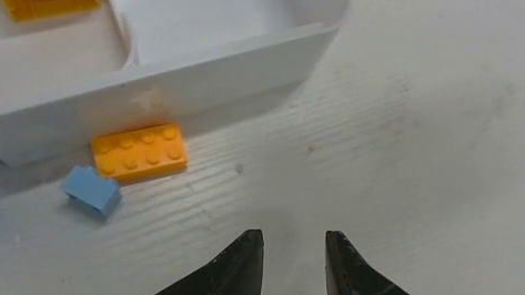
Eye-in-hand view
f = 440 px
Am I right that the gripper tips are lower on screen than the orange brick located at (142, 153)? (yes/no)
Yes
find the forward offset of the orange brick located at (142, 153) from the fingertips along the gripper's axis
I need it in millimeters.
31 mm
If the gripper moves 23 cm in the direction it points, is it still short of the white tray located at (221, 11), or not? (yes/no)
No
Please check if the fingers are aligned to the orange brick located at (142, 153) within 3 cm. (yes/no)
No
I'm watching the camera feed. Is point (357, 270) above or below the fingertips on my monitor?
Below
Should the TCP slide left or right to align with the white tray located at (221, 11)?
Left
